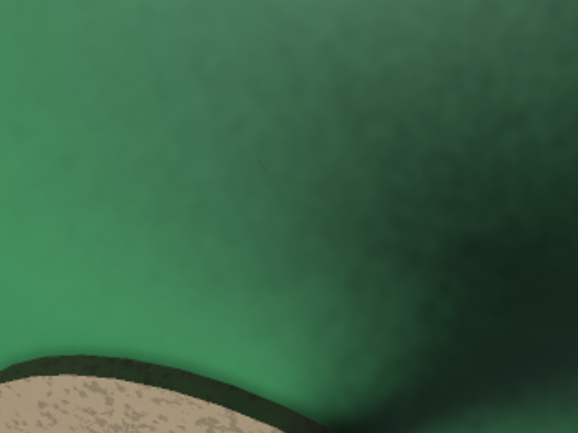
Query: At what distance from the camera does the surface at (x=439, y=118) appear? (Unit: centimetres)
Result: 10.2 centimetres
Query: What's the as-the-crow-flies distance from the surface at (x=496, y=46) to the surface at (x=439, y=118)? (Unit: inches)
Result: 0.5 inches
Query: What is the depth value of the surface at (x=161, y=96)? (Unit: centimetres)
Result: 11.1 centimetres
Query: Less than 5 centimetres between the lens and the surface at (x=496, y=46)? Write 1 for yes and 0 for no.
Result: 0
